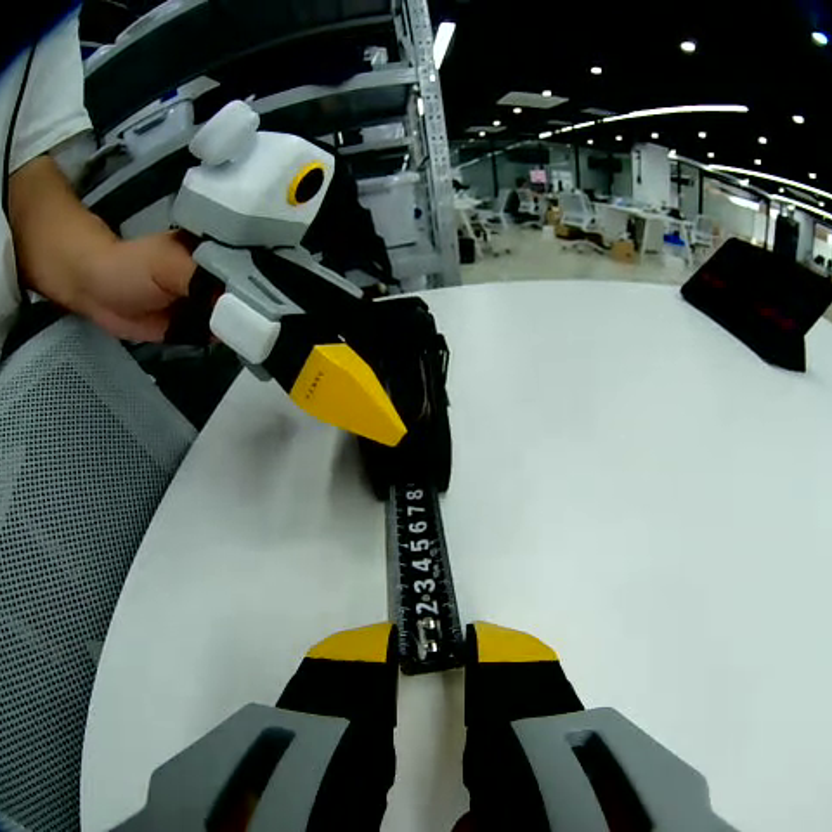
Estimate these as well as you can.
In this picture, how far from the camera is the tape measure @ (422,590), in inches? 4.8 in
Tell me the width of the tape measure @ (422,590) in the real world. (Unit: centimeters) 2.3 cm
